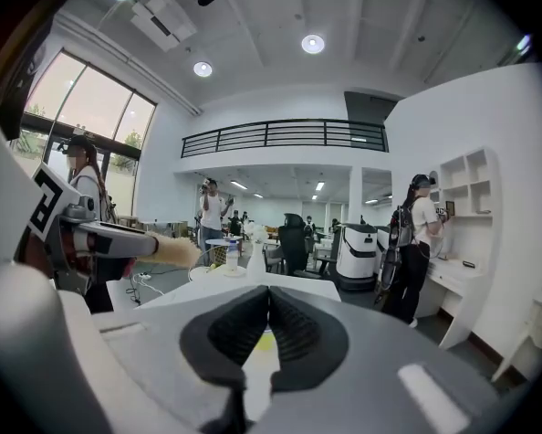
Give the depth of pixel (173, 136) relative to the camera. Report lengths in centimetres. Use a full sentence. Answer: The z-distance from the camera to pixel (173, 136) is 352.4 cm.
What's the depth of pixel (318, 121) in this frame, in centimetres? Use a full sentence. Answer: Pixel (318, 121) lies at roughly 298.1 cm from the camera.
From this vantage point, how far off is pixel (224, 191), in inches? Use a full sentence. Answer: In camera coordinates, pixel (224, 191) has a depth of 225.1 in.
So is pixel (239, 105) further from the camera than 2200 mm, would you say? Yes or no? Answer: yes
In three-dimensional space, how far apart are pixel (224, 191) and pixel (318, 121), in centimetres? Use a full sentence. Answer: The actual distance between pixel (224, 191) and pixel (318, 121) is close to 440.8 cm.
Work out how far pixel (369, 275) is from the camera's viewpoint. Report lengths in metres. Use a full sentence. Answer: Pixel (369, 275) lies at roughly 1.802 m from the camera.
